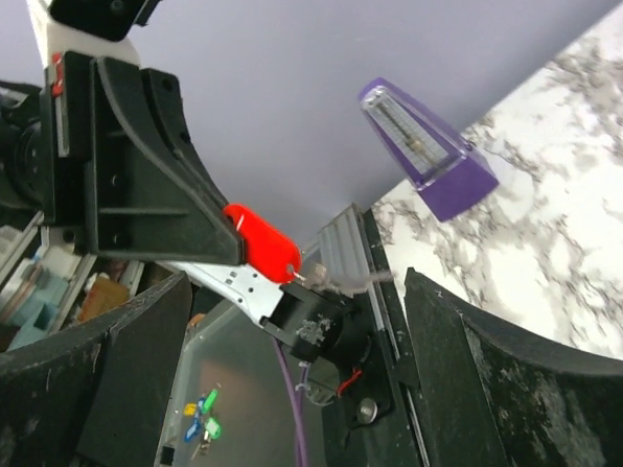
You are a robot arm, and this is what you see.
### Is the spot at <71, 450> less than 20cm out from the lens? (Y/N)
Y

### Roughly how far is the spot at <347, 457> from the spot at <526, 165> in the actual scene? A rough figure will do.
About 42cm.

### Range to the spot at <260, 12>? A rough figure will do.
I'd estimate 55cm.

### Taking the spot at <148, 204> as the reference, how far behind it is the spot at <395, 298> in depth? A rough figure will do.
That's about 36cm.

